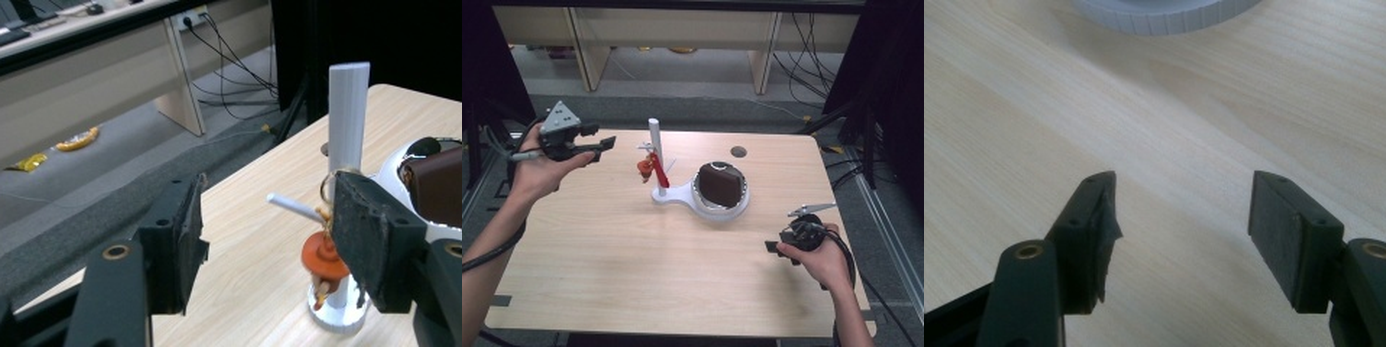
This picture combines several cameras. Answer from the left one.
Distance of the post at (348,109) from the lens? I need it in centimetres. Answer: about 16.5 centimetres
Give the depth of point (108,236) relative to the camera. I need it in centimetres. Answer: about 138.0 centimetres
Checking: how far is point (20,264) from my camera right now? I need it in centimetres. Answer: about 134.5 centimetres
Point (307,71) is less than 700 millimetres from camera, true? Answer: no
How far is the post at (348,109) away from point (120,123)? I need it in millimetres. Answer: about 2216 millimetres
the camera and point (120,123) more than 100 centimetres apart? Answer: yes
